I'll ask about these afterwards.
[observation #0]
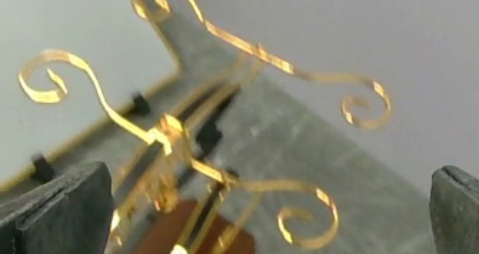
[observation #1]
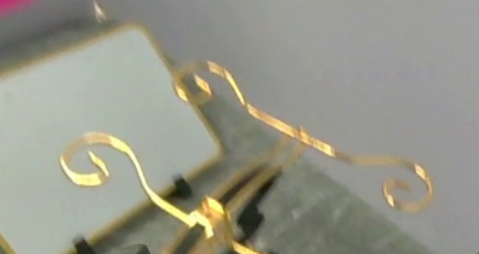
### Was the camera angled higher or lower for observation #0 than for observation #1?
Lower.

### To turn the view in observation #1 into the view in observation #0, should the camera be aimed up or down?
Down.

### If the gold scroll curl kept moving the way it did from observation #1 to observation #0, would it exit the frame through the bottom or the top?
The top.

